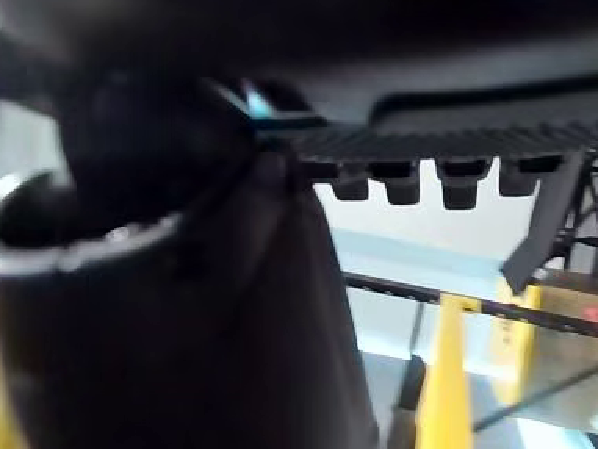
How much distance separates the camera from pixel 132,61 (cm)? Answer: 5.5 cm
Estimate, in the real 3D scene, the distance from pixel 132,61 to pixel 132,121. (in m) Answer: 0.006 m
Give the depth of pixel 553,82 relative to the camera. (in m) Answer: 0.049 m
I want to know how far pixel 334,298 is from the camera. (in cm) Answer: 6.8 cm
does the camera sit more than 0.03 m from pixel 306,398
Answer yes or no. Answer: yes
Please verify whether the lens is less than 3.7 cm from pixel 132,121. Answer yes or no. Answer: no
